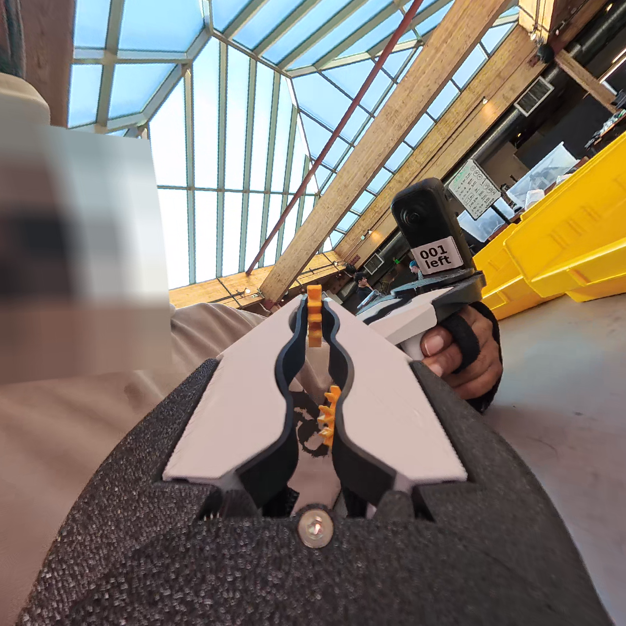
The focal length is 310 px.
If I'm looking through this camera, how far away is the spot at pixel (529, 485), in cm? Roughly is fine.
6 cm
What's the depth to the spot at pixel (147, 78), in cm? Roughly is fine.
430 cm
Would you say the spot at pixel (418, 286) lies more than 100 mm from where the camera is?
yes
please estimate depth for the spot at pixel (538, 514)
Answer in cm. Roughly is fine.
5 cm
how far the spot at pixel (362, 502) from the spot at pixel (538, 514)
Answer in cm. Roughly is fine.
26 cm
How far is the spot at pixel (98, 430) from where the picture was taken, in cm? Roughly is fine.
31 cm
